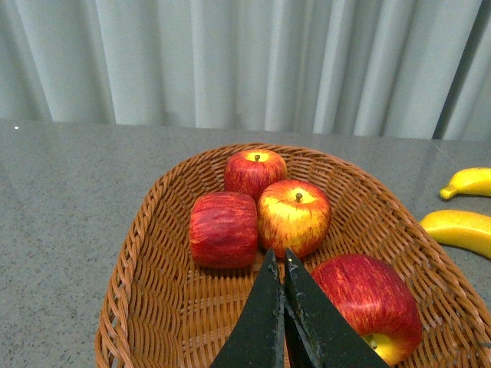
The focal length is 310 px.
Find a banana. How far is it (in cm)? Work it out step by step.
Pixel: (472, 180)
Endpoints: (464, 169), (466, 194)
Size in the image = sqrt((466 - 464)^2 + (194 - 169)^2) = 25 px
Physical size ≈ 3.5 cm
Distance from the camera = focal length * physical size / size in the image = 310 * 3.5 / 25 = 43.4 cm
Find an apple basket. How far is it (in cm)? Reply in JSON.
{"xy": [171, 310], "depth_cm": 23.3}
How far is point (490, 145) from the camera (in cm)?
60.3
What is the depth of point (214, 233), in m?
0.243
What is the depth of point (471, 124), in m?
0.611
